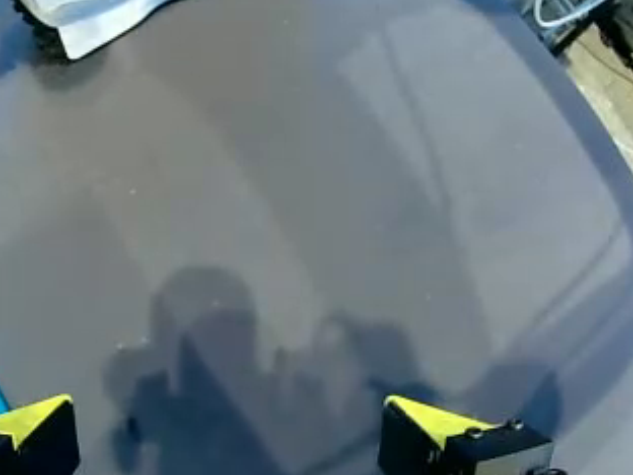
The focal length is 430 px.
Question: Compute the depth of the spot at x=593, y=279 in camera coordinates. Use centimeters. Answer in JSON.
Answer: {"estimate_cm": 36.6}

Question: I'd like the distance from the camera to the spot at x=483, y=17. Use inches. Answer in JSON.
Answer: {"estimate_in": 16.3}

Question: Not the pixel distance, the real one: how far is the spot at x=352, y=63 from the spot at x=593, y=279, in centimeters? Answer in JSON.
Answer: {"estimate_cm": 31.2}

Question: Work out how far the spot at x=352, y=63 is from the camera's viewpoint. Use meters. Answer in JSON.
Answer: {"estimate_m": 0.355}

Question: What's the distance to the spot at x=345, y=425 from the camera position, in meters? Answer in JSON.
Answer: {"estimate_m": 0.285}

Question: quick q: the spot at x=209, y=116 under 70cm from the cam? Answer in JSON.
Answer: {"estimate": true}

